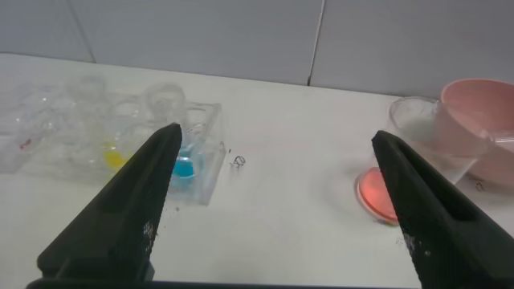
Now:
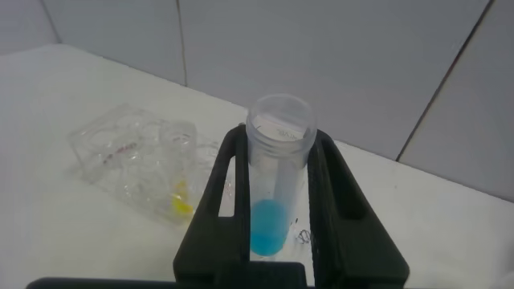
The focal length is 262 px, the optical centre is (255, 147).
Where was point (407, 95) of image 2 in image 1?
[301, 22]
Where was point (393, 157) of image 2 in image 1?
[304, 83]
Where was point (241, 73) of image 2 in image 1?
[148, 35]
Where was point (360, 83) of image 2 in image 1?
[260, 20]
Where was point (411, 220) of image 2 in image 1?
[326, 127]
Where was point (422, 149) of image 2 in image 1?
[326, 69]
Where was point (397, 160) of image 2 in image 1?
[308, 84]
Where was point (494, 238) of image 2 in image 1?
[387, 124]
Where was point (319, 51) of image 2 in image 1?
out of view
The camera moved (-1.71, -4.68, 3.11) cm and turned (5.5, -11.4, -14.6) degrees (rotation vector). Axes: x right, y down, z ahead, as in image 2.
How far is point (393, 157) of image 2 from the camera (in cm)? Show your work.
In image 1: (304, 83)
Lens distortion: small
Without the rotation = (304, 83) rotated by (-5.5, 11.4, 14.6) degrees = (371, 127)
Disparity in y = 127 - 157 = -30 px
Pixels from centre = 127 - 147 = -20 px
Depth = (focal length * move down - pixels from centre * move ahead) / disparity = (262 * (-4.68) - (-20) * 3.11) / (-30) = (-1226.16 - (-62.2)) / (-30) = -1163.96 / (-30) = 38.8 cm
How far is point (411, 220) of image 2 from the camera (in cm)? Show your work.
In image 1: (326, 127)
Lens distortion: small
Without the rotation = (326, 127) rotated by (-5.5, 11.4, 14.6) degrees = (385, 178)
Disparity in y = 178 - 220 = -42 px
Pixels from centre = 178 - 147 = 31 px
Depth = (focal length * move down - pixels from centre * move ahead) / disparity = (262 * (-4.68) - 31 * 3.11) / (-42) = (-1226.16 - 96.41) / (-42) = -1322.57 / (-42) = 31.5 cm
